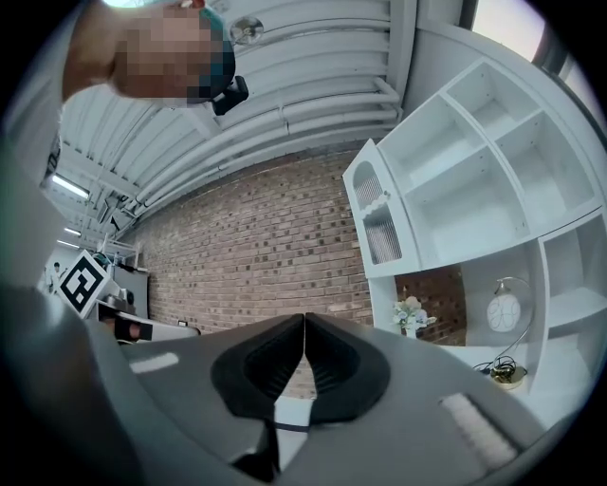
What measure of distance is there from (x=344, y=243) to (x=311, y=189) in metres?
0.543

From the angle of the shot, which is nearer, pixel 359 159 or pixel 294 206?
pixel 359 159

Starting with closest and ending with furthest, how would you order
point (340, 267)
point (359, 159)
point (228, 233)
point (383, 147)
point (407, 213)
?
point (407, 213) < point (383, 147) < point (359, 159) < point (340, 267) < point (228, 233)

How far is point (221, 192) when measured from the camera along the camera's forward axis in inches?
56.66

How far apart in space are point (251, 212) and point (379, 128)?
145.1cm

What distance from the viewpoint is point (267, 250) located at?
1125mm

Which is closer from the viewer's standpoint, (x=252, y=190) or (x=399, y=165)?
(x=399, y=165)

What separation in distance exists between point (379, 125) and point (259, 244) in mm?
1544

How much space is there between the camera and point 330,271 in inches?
38.64

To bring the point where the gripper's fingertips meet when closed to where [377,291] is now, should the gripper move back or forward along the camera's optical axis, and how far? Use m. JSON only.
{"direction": "forward", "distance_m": 0.580}

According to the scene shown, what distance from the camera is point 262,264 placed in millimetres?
1105

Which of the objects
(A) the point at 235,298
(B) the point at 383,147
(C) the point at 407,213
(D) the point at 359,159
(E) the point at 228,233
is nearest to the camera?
(C) the point at 407,213

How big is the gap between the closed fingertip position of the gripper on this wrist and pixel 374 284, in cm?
71.3

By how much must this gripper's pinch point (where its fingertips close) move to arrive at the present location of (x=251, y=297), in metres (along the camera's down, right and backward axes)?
(0.390, -0.400, -0.948)

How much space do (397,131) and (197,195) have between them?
208.7cm

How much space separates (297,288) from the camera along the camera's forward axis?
3.285ft

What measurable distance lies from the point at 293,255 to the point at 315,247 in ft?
0.577

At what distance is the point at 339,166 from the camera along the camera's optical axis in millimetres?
1184

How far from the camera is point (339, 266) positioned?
977 mm

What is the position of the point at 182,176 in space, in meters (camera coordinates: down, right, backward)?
(-0.780, -1.439, -1.320)

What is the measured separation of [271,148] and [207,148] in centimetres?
62.5

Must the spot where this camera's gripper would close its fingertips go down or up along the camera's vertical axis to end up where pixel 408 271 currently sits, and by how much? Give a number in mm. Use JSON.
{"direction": "down", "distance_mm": 65}

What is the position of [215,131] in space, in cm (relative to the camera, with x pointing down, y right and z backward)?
(-117.5, -93.4, -116.3)

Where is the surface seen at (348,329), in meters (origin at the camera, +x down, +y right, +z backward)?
(0.058, 0.029, -0.083)

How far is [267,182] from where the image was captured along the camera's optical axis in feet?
4.307

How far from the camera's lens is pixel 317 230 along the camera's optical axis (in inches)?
42.44

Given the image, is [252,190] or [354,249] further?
[252,190]
